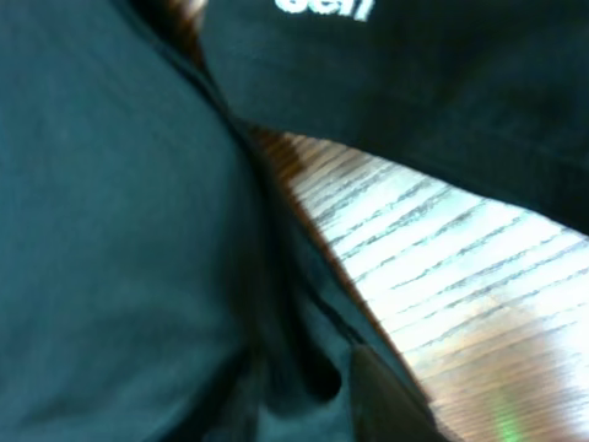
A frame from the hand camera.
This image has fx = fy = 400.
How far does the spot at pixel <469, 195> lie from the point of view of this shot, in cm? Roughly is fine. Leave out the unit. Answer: 12
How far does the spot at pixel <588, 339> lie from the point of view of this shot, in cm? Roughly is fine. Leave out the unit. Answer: 14
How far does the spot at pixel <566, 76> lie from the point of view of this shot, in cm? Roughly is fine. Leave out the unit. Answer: 9
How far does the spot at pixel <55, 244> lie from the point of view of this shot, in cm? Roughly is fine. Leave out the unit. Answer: 13
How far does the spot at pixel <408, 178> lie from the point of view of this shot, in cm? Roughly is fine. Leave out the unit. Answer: 12
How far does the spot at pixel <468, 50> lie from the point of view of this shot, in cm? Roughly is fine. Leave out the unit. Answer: 9
